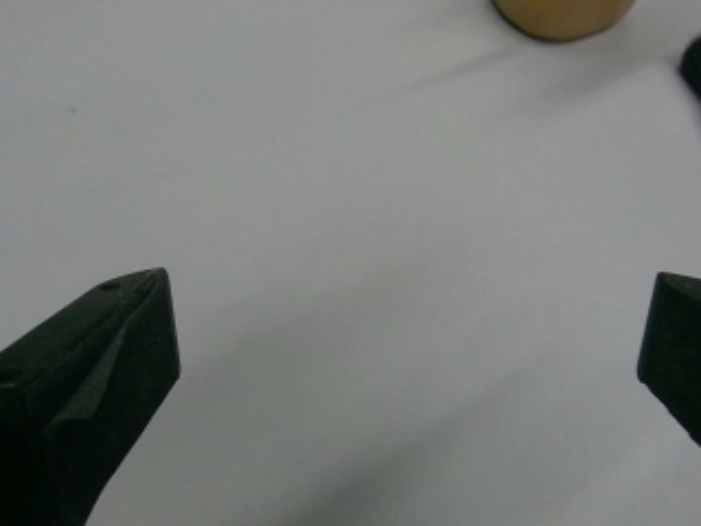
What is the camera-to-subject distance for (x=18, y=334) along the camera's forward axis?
15.8 centimetres

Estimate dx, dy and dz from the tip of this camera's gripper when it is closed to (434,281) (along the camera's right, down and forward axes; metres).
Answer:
(0.019, -0.001, 0.064)

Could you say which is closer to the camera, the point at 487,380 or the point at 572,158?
the point at 487,380

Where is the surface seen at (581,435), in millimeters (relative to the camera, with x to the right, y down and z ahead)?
(74, 55, 149)

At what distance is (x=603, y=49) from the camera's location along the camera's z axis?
0.259 metres

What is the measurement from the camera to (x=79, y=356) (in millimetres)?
61

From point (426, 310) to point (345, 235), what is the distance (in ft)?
0.141

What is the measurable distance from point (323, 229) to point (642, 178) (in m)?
0.146

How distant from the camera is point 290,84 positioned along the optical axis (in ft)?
0.760

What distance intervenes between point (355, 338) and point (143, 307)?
98 mm

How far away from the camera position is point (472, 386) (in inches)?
6.15

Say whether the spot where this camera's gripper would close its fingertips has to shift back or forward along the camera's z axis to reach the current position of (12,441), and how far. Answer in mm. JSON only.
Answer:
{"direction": "back", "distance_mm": 60}

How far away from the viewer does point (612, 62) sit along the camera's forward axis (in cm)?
25.3

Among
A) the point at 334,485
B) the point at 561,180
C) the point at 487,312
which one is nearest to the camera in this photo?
the point at 334,485

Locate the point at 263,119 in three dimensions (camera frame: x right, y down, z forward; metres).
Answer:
(-0.039, -0.066, 0.218)

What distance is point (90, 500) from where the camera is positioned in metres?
0.061

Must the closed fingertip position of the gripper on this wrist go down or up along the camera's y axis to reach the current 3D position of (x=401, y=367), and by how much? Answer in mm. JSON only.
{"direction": "down", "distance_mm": 27}

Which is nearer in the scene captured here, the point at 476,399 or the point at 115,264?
the point at 476,399

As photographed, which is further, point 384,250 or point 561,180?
point 561,180

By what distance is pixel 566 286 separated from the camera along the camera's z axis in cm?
17.8

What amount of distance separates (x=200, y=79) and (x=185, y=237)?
0.305 feet

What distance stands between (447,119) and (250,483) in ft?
0.571

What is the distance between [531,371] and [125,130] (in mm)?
193

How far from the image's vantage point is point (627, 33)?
268 mm

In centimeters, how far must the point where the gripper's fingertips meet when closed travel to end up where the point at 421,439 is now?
5.8

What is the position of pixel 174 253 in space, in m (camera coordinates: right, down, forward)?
(-0.065, -0.004, 0.178)

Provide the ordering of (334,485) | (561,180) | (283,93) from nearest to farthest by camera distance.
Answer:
(334,485) → (561,180) → (283,93)
